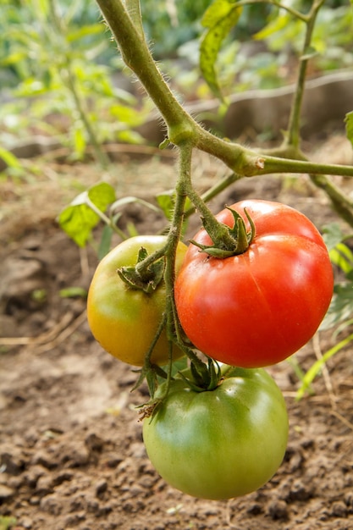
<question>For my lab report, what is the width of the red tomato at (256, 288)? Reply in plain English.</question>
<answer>Maybe 0.07 metres.</answer>
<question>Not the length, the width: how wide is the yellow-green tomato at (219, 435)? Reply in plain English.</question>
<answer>roughly 0.07 metres</answer>
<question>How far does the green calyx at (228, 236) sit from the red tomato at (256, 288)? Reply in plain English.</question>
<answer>The distance is about 0.03 metres.</answer>
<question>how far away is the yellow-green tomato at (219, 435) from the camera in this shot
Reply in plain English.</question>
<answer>Approximately 0.40 metres.</answer>
